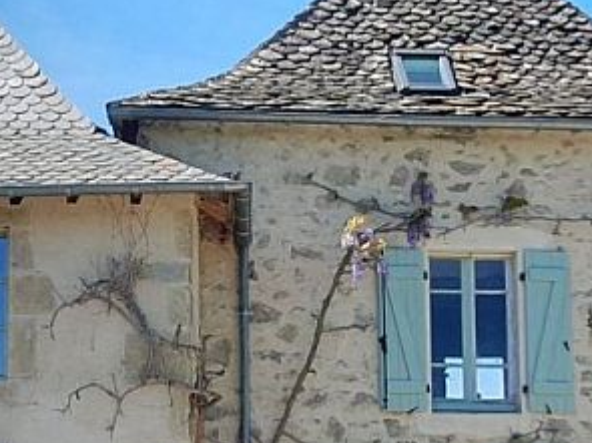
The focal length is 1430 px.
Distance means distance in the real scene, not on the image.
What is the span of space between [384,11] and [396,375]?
3518mm

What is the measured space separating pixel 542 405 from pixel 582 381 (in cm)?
38

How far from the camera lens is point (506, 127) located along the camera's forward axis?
11.2m

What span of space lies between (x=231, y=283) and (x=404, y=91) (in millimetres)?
2063

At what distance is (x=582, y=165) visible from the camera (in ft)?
37.4

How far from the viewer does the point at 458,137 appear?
11326 millimetres

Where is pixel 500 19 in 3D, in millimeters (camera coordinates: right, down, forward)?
(1756, -1741, 12739)

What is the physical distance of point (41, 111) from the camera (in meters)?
10.6

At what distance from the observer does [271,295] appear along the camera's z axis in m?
10.9

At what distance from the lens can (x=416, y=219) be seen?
36.2 ft

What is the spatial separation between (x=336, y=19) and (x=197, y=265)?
3.37m

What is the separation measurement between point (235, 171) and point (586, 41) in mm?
3530

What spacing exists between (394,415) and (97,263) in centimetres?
264

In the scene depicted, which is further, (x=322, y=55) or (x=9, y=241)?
(x=322, y=55)

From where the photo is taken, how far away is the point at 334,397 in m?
10.7

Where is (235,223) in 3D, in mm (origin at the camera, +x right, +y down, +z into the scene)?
(-445, 15, 10606)

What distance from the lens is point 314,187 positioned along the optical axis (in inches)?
437

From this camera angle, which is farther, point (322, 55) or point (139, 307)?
point (322, 55)

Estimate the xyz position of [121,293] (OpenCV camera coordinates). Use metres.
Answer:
(-1.17, 0.48, 9.53)

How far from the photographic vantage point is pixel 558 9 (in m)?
13.1
